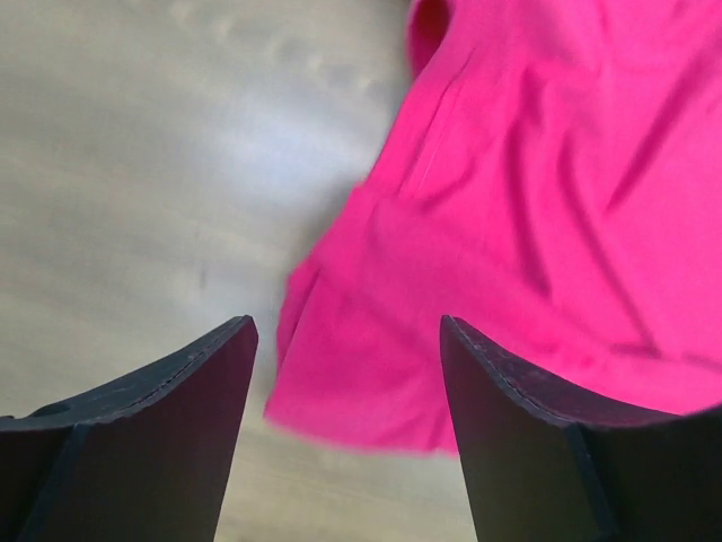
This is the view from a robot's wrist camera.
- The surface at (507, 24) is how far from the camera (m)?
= 0.219
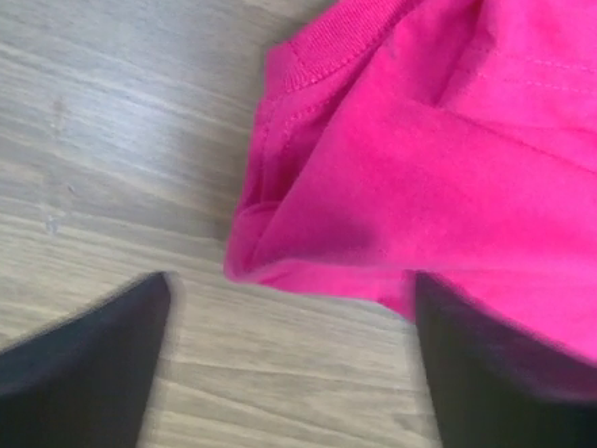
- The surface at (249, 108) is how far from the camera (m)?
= 0.183
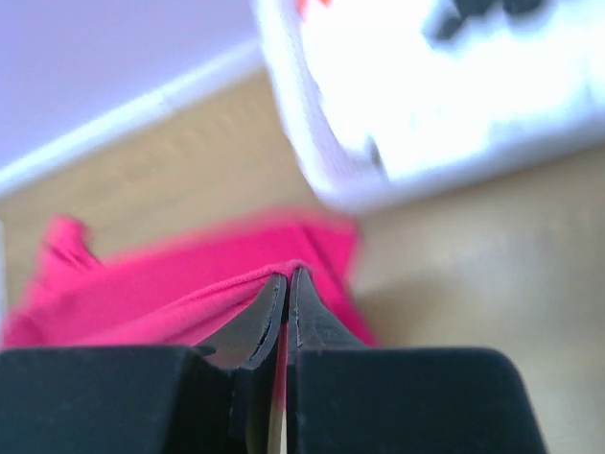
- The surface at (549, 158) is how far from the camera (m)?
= 0.341
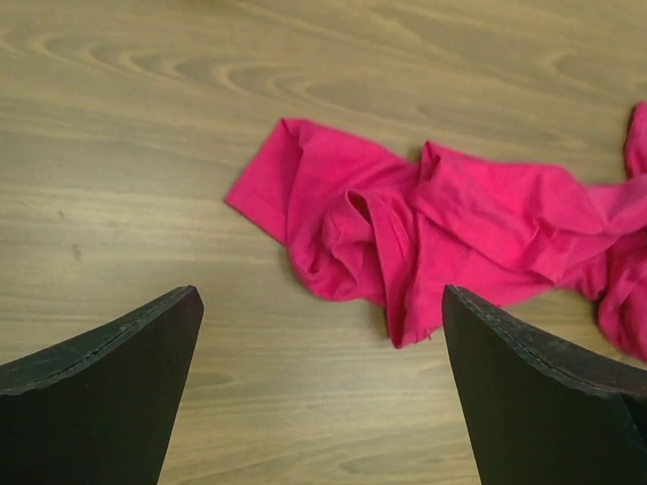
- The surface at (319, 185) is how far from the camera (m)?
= 0.317
